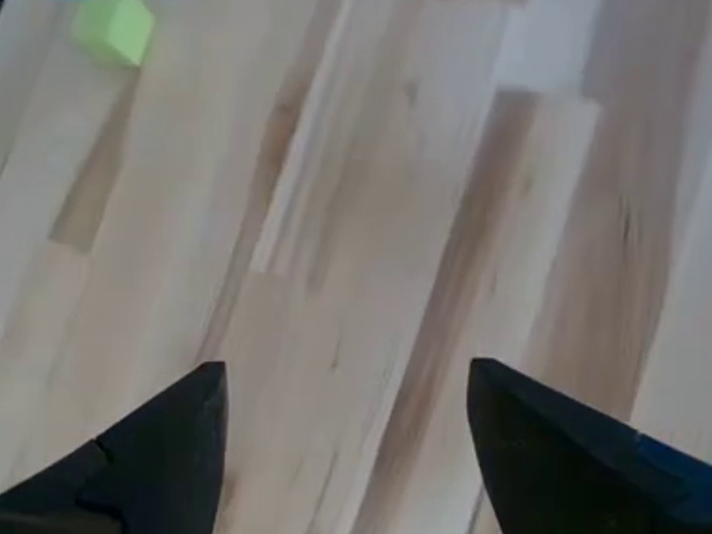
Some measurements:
By how much, and which way, is the yellow-green block near [117, 19] off to the side of the gripper?
0.106 m to the left
Say the depth of the yellow-green block near [117, 19].
0.321 m
